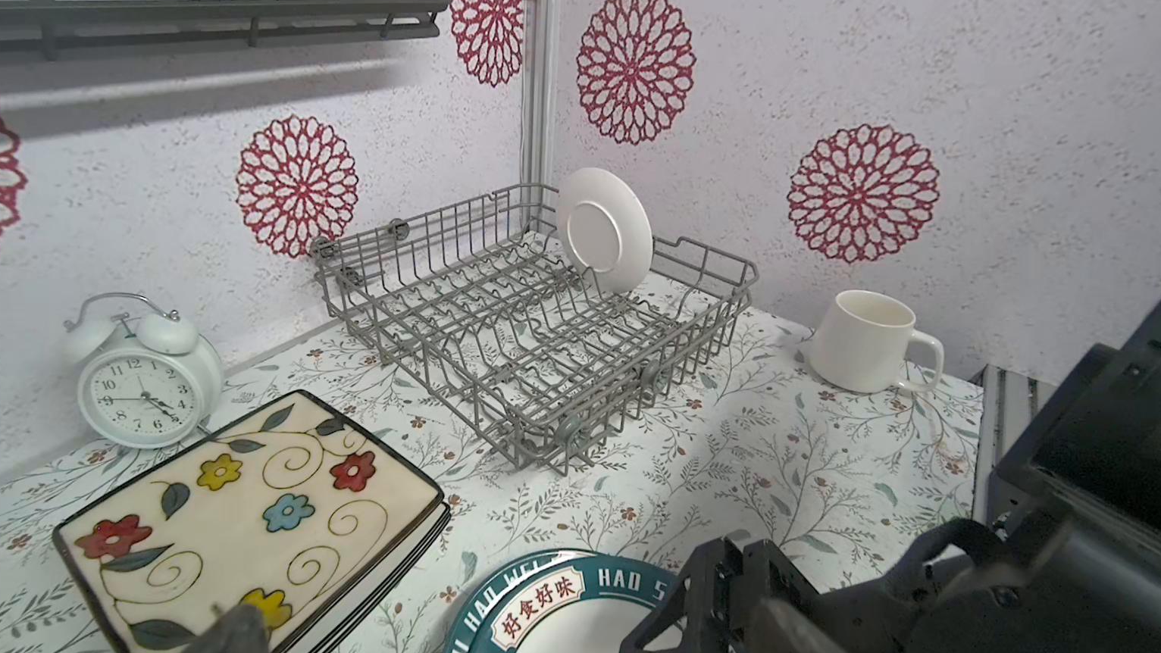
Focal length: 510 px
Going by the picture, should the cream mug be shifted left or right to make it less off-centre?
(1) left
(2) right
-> 1
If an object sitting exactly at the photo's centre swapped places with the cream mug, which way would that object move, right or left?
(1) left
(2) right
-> 2
